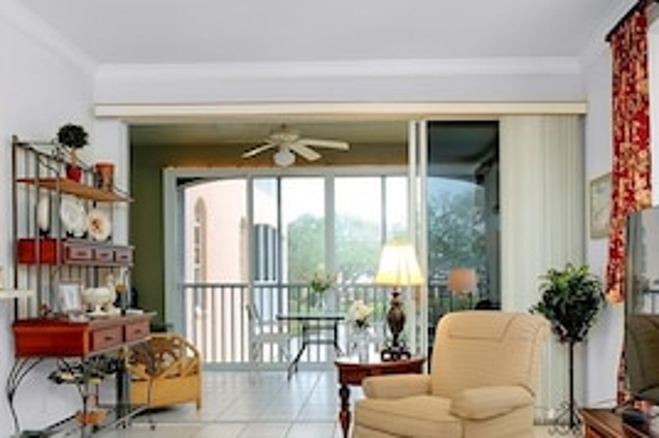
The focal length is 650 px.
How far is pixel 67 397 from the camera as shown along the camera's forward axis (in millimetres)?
4607

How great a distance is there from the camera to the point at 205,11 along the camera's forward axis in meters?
4.16

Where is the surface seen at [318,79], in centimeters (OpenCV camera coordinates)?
(-6, -103, 510)

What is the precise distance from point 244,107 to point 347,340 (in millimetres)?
3210

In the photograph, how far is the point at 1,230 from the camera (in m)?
3.99

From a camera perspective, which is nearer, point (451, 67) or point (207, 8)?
point (207, 8)

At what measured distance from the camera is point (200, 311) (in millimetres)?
7728

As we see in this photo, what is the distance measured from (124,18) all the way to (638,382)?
3651mm

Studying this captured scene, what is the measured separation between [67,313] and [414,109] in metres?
2.79

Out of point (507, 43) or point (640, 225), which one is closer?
point (640, 225)

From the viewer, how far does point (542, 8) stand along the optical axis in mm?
4054

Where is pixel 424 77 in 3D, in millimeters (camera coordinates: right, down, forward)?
(739, -1047, 5034)

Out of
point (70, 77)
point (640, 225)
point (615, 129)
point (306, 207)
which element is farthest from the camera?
point (306, 207)

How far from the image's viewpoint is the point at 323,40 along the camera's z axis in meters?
4.64

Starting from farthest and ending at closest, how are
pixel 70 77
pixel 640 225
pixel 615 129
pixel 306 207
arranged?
pixel 306 207, pixel 70 77, pixel 615 129, pixel 640 225

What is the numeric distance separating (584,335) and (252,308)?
4209 millimetres

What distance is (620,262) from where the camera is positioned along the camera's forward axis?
3961mm

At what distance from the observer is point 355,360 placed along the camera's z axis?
411 centimetres

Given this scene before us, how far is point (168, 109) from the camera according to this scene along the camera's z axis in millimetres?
5091

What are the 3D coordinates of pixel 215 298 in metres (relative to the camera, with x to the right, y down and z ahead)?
(-1.31, 0.97, 7.74)

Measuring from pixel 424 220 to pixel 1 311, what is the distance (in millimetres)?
2972

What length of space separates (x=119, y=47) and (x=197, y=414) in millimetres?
2857

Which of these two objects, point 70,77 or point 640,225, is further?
point 70,77
